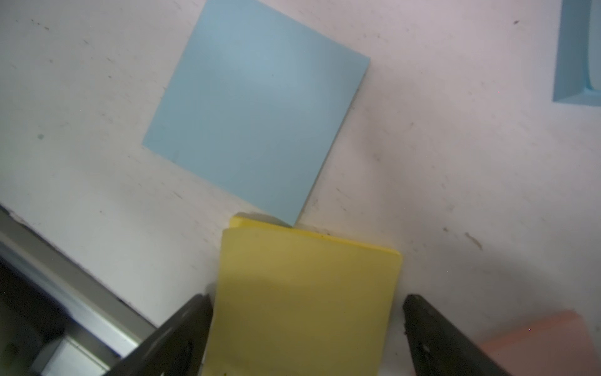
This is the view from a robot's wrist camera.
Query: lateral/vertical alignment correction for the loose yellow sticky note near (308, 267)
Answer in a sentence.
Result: Lining up the fingers on the loose yellow sticky note near (308, 267) means moving them 0.1 inches right and 0.9 inches up.
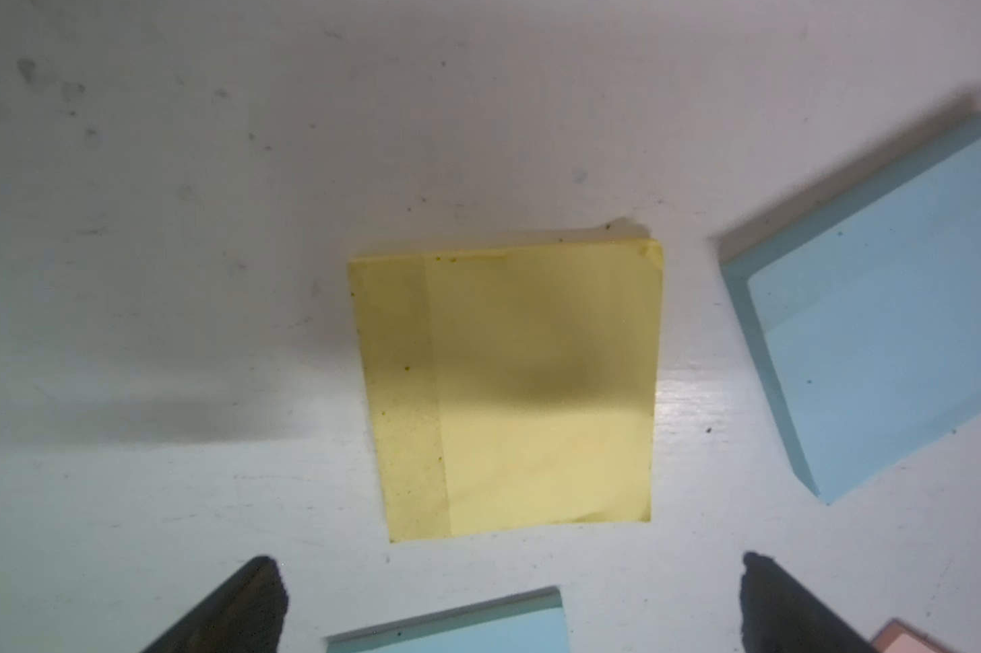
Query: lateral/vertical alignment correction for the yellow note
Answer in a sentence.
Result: Lining up the fingers on the yellow note means moving them 0.1 inches left and 0.7 inches up.
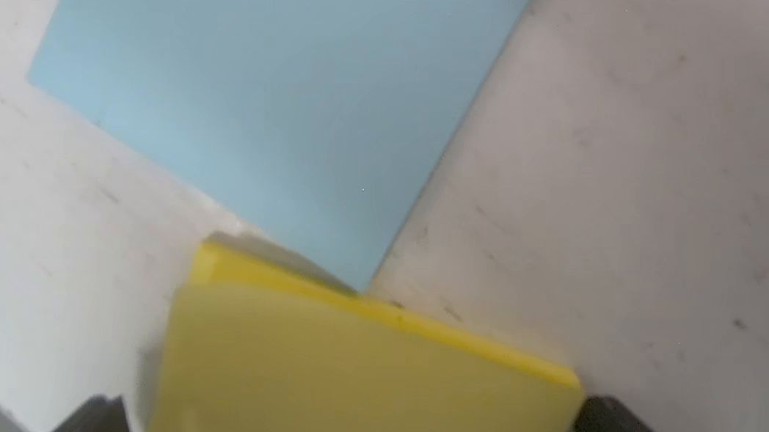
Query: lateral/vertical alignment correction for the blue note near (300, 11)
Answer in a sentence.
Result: Lining up the fingers on the blue note near (300, 11) means moving them 0.3 inches left and 2.7 inches up.
